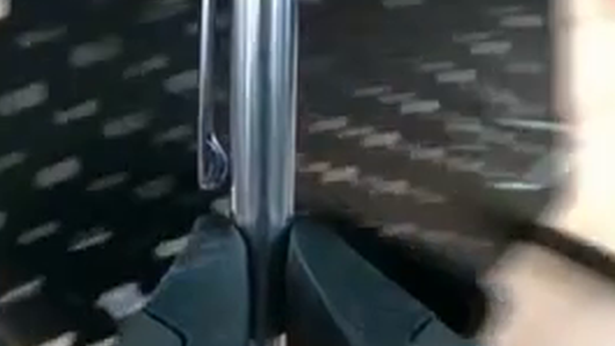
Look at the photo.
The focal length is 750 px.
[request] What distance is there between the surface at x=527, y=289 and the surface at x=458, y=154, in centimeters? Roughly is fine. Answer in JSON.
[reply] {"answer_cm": 13}
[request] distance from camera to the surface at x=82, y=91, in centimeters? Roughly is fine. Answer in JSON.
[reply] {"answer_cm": 20}
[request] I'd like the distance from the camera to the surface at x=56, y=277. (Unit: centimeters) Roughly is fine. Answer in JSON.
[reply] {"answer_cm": 21}
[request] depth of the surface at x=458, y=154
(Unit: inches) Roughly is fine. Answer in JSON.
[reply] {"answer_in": 14}
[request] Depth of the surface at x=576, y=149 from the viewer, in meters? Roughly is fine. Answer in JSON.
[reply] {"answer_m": 0.53}
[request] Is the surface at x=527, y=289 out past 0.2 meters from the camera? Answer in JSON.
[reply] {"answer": true}
